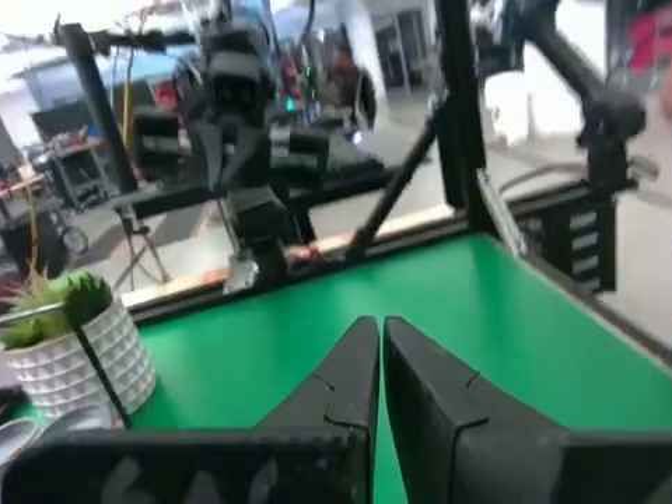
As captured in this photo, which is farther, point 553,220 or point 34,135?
point 34,135

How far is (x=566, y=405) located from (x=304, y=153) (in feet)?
1.102

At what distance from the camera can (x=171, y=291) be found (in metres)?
0.828

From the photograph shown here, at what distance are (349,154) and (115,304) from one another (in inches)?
30.76

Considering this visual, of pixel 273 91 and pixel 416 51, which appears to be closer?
pixel 273 91

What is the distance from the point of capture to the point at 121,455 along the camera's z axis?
3.5 cm

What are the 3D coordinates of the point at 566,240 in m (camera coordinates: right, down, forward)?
(0.399, -0.021, 0.779)

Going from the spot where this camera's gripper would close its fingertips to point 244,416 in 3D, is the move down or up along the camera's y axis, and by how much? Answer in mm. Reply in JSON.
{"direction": "down", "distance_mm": 155}

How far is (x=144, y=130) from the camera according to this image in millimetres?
434

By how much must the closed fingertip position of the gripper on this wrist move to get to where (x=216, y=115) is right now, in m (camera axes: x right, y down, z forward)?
(-0.128, -0.154, 0.337)

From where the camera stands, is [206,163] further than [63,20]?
No

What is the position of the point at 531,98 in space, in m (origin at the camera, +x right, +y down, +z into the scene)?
(1.729, -1.356, 3.993)

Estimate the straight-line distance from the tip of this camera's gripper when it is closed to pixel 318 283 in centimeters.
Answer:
63.0

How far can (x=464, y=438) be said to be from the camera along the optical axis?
56 millimetres

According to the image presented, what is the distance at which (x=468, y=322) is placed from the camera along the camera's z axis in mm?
538

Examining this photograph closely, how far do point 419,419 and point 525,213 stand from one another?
29.80 inches

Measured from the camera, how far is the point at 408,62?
484.3 cm

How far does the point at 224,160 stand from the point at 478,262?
0.409 metres

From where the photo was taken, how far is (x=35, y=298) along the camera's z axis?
1.634 ft

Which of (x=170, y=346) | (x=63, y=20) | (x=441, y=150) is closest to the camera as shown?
(x=170, y=346)

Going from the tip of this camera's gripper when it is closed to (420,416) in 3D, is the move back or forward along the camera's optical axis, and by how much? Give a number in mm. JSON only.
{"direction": "back", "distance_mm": 38}

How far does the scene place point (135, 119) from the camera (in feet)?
1.402

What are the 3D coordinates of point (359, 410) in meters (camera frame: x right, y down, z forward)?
(0.003, 0.022, 0.062)

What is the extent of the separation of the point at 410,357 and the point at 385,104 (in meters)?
5.139

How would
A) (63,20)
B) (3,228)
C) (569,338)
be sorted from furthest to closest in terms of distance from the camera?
1. (3,228)
2. (63,20)
3. (569,338)

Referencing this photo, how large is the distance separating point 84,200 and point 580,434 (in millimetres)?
6139

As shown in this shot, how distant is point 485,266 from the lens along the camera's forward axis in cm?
65.1
